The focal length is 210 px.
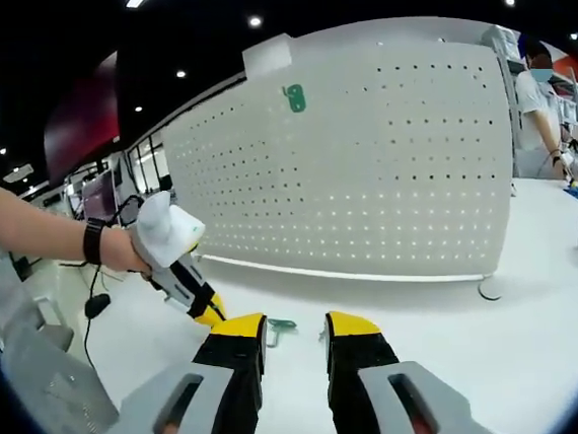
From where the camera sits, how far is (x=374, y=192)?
0.293 meters

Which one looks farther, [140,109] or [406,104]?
[140,109]

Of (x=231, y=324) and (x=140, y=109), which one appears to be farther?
(x=140, y=109)

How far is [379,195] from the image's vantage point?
291mm

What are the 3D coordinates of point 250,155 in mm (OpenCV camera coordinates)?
(-68, -109, 366)

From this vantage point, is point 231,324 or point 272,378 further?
point 272,378

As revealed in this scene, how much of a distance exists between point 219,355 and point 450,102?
335mm

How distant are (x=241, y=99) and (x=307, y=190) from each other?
198 mm

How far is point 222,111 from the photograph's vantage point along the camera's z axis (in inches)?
14.01

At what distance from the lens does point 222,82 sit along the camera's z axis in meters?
3.428

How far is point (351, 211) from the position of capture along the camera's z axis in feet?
1.057

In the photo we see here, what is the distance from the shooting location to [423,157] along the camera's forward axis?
0.241 metres

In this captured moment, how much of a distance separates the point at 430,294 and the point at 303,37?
10.570ft

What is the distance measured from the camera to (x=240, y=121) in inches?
13.67

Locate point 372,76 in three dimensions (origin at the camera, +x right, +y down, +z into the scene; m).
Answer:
(0.111, -0.190, 0.228)

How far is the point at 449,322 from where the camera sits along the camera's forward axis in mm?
205
